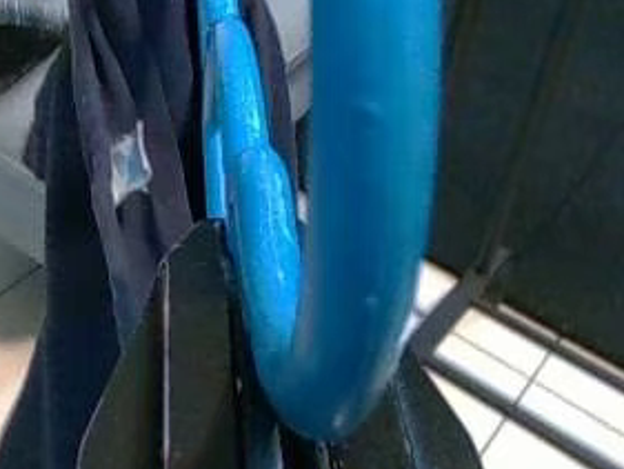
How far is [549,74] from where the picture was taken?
36.28 inches

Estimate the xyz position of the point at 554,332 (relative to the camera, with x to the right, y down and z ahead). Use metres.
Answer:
(0.289, 0.114, 1.165)

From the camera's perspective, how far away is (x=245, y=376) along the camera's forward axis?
0.08m

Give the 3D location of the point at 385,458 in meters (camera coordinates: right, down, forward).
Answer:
(0.005, 0.017, 0.074)

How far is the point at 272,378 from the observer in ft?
0.23

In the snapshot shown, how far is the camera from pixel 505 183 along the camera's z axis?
984mm

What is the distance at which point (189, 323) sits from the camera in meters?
0.08

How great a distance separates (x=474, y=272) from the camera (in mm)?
1039

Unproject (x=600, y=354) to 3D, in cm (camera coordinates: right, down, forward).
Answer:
(33.7, 13.7, 114.7)

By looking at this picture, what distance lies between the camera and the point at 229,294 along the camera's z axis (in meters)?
0.08

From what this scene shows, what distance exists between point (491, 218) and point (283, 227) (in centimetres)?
94.6

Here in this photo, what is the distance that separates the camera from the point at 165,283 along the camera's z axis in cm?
8.2

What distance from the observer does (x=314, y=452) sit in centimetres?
7.4
